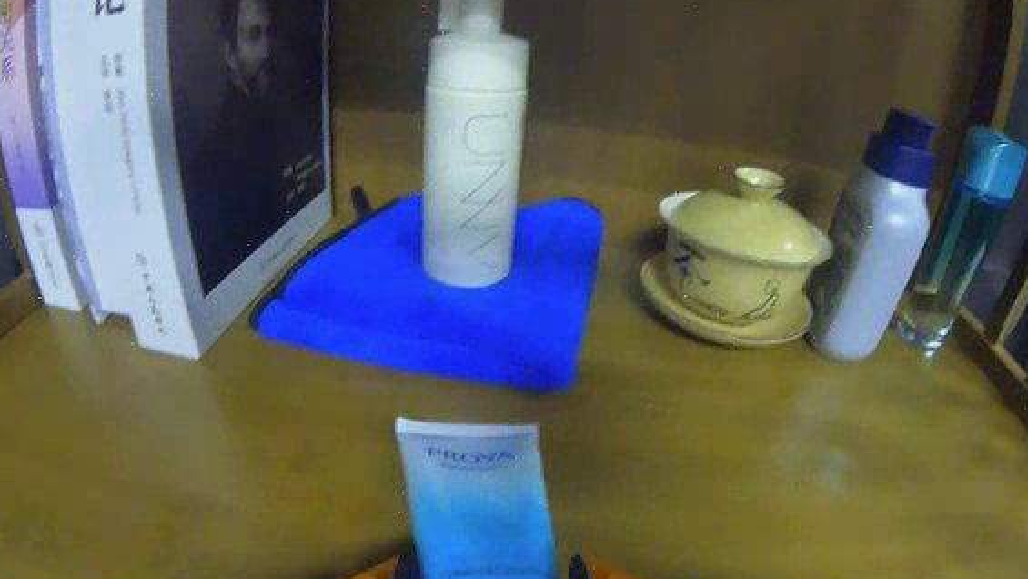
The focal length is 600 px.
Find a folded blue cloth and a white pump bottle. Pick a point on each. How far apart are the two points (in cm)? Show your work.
Folded blue cloth: at (444, 312), depth ~ 23.9 cm
White pump bottle: at (475, 130), depth ~ 22.6 cm
Offset in the image plane ~ 8.4 cm
Depth offset = 23.9 - 22.6 = 1.3 cm
Straight-line distance = sqrt(offset in the image plane**2 + depth offset**2) = sqrt(8.4**2 + 1.3**2) = 8.5 cm
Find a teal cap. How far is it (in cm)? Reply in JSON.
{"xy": [994, 162], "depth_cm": 20.2}
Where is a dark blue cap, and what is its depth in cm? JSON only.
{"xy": [901, 152], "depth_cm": 20.0}
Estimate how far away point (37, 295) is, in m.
0.25
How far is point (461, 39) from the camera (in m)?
0.21
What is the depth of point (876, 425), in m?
0.22
